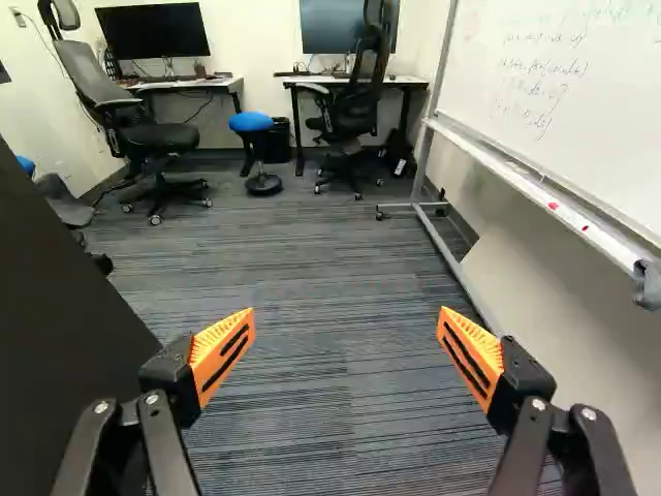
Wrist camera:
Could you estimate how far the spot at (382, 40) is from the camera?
1496mm
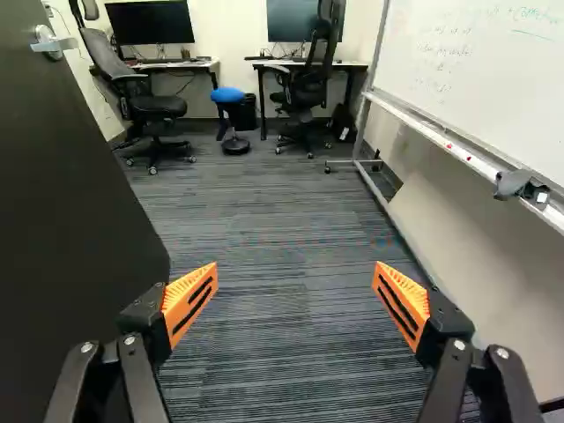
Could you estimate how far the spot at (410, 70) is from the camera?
1116mm
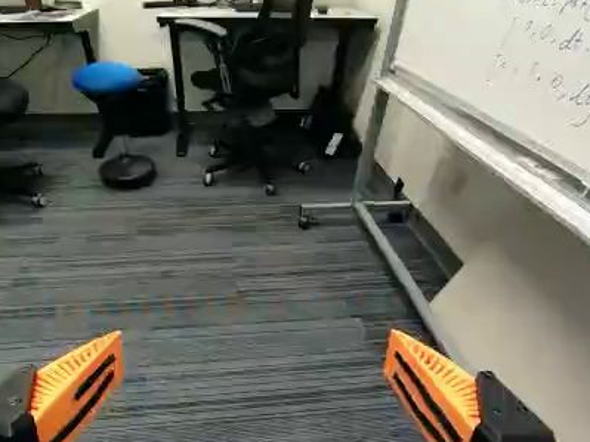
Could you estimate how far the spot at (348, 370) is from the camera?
1125mm
